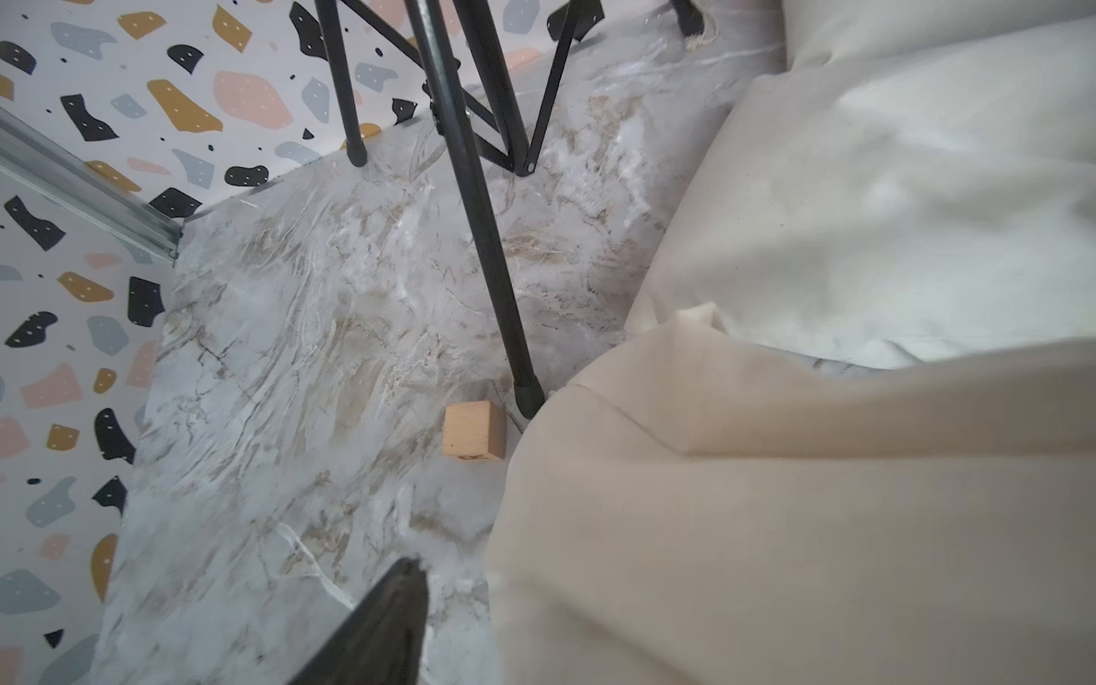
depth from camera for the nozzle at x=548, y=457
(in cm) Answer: I don't see any nozzle in this image.
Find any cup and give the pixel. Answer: I can't see the cup here.
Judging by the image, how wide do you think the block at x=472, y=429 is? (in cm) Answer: Just about 3.9 cm.
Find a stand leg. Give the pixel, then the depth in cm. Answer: x=479, y=207, 17.2 cm
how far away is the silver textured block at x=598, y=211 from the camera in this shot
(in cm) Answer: No silver textured block in view, so I can't say.
